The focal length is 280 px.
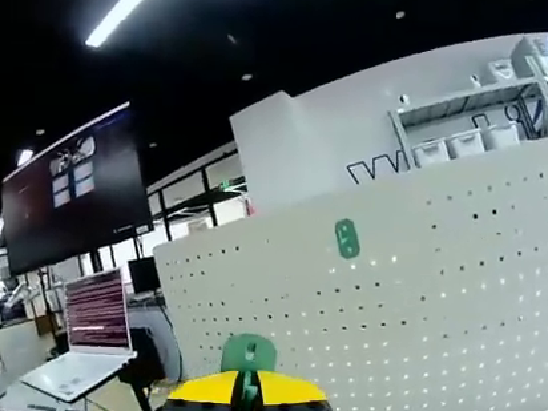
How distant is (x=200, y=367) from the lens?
17.03 inches

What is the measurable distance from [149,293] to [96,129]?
237.1 centimetres

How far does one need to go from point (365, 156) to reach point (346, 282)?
257.1cm

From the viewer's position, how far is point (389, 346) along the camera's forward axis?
0.291 metres

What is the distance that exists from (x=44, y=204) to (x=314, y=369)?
0.795 metres

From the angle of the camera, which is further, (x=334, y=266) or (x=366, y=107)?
(x=366, y=107)

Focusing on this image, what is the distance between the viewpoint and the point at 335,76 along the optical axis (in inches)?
110.08

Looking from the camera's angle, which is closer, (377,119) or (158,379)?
(158,379)

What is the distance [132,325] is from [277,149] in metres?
2.393

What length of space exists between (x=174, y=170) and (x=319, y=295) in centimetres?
461.4

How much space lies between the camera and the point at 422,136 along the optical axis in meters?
2.387

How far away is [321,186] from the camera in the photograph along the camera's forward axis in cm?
281.2

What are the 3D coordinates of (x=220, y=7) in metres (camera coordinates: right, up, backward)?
(-0.358, 1.560, -1.767)

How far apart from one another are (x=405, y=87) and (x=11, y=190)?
307.4cm

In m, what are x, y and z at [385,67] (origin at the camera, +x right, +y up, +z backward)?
(1.182, 1.470, -2.547)

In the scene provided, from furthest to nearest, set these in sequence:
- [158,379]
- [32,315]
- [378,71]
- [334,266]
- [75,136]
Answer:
[32,315]
[378,71]
[158,379]
[75,136]
[334,266]

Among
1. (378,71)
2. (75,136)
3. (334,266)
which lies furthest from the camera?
(378,71)

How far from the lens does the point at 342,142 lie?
9.116 feet

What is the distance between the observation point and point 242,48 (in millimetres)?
2313

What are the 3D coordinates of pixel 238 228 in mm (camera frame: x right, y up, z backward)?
(-48, -31, -387)

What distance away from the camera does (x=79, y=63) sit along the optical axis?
1705 millimetres

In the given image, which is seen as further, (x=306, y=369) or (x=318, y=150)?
(x=318, y=150)

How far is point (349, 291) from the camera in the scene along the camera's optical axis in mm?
317
